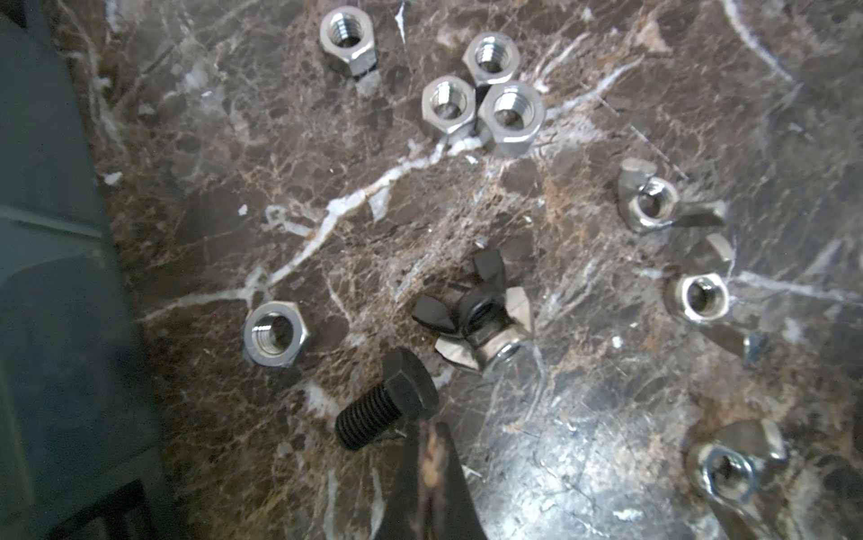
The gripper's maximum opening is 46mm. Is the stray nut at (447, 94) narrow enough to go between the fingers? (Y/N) Y
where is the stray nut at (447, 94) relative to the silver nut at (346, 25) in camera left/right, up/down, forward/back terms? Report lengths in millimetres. right 42mm, down 29mm and back 3mm
